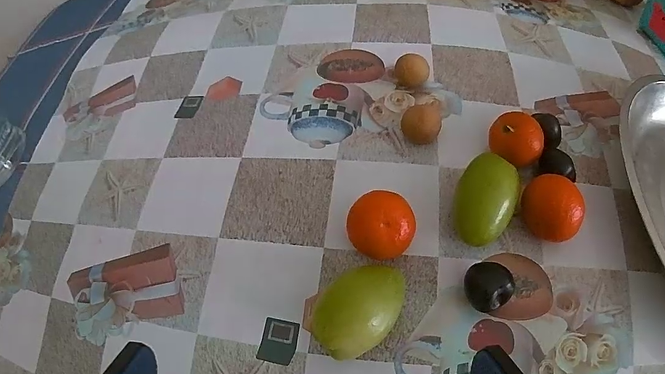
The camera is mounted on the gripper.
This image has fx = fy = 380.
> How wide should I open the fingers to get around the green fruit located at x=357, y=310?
3.6 cm
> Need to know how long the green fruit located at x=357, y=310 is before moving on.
5.2 cm
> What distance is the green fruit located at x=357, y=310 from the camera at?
17.0 cm
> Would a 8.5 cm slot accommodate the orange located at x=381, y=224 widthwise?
yes
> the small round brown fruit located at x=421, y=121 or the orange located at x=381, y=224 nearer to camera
the orange
